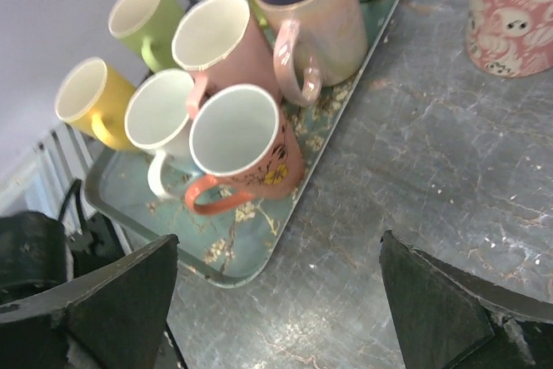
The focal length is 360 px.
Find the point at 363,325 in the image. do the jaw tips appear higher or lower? higher
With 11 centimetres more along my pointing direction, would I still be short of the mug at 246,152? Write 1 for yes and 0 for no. 1
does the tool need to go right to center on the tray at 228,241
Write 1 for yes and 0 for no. 0
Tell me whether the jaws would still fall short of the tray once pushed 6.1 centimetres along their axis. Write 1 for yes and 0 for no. 1
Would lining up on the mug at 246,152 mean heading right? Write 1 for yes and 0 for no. 0
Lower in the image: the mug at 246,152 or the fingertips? the fingertips
